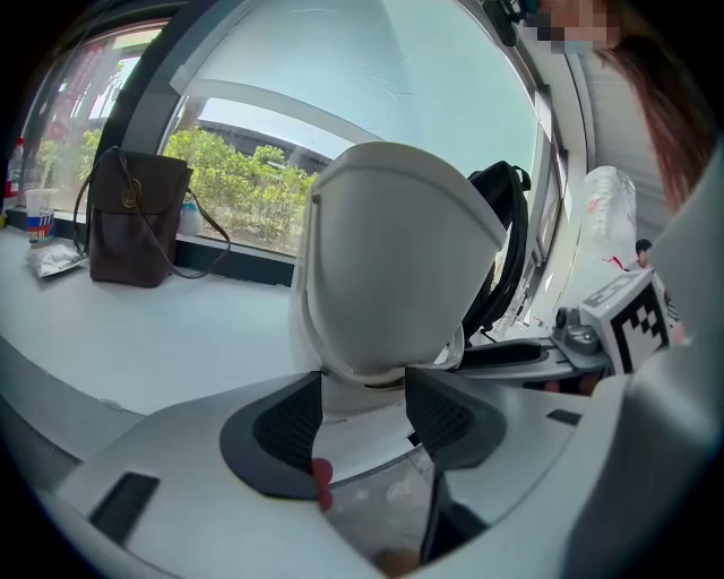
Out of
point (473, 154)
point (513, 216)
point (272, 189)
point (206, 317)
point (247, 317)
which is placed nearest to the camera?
point (206, 317)

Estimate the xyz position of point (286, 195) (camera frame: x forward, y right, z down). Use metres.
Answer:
(0.365, -0.185, -0.223)

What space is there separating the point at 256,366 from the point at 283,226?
0.341 meters

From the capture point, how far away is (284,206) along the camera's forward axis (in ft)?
1.228

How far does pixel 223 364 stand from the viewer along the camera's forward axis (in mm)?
143

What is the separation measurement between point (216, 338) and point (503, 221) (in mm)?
670

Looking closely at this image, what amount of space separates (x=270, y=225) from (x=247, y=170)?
5.66 inches

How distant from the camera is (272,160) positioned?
0.314m

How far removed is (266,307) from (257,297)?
0.029m

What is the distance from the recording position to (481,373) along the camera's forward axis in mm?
108

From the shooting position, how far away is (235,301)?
236 mm

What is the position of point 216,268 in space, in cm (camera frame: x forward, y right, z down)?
(26.4, -27.6, -3.4)

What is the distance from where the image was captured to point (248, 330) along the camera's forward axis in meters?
0.200

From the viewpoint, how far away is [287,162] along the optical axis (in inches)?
13.06

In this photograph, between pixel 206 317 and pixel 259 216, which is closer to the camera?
pixel 206 317

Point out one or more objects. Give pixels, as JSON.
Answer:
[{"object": "container", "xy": [391, 260]}]

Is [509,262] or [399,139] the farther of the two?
[399,139]

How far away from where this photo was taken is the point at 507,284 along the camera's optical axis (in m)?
0.296
